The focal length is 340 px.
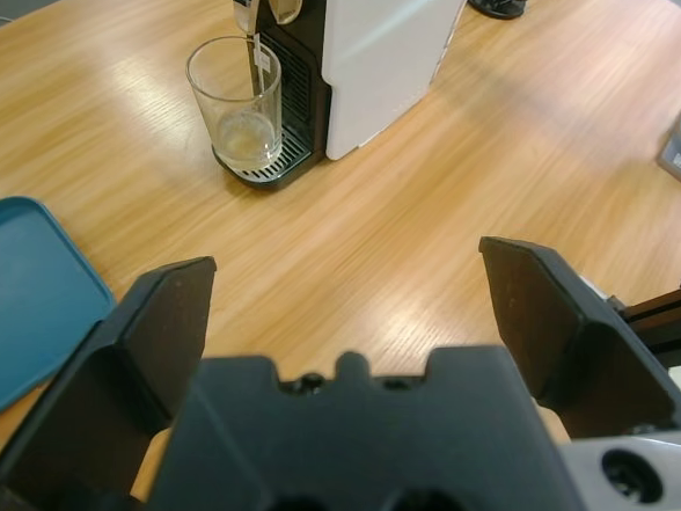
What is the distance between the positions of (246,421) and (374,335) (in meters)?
0.28

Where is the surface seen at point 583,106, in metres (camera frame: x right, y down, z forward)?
(0.345, -0.212, 0.500)

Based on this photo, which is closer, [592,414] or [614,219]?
[592,414]

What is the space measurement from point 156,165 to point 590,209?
0.49m

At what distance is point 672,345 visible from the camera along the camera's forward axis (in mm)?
252

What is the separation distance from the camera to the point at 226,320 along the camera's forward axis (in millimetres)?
302

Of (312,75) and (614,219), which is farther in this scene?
(614,219)

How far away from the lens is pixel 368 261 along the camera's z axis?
0.35 metres

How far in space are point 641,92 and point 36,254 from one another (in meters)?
0.81

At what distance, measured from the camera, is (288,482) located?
0.04m

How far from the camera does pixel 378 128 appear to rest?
0.41 meters

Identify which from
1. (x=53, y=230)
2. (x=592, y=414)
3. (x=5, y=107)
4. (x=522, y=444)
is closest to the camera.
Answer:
(x=522, y=444)

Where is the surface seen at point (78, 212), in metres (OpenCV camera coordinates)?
(-0.247, -0.040, 0.327)

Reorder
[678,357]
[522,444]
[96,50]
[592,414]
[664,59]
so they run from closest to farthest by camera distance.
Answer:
[522,444] → [592,414] → [678,357] → [96,50] → [664,59]

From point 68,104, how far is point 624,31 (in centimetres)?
85.8

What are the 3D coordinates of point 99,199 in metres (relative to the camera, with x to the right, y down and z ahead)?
(-0.232, -0.053, 0.336)

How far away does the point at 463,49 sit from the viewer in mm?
518

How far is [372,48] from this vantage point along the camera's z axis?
11.68 inches

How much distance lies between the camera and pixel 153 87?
407 millimetres

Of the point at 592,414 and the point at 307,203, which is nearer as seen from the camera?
the point at 592,414

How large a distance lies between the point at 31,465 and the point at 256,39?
30.8 centimetres

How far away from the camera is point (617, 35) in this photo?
60.3cm

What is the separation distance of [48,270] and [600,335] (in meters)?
0.38
